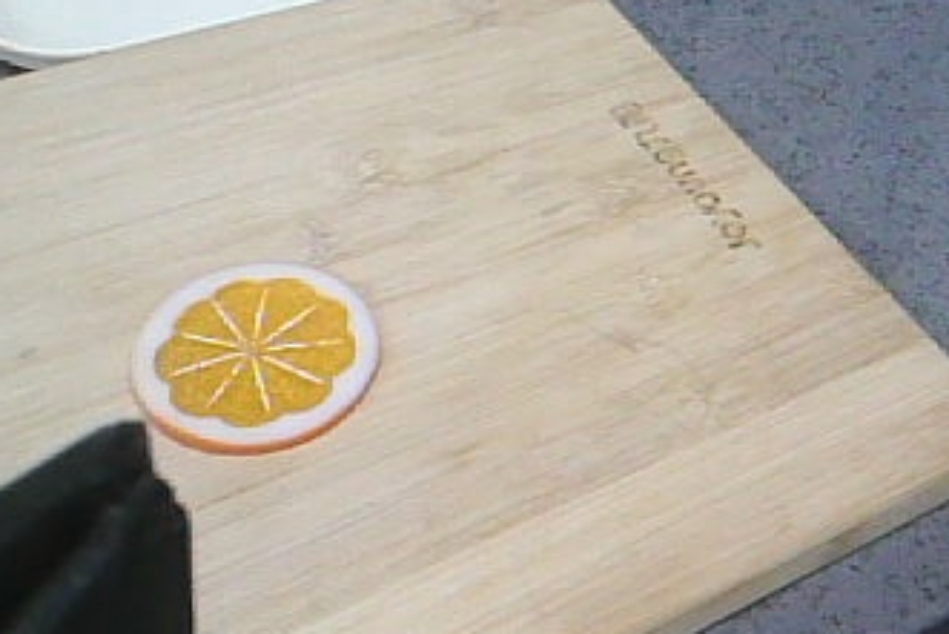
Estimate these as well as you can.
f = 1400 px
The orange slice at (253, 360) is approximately 5.6 cm in width.
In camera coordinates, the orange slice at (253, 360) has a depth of 33.8 cm.
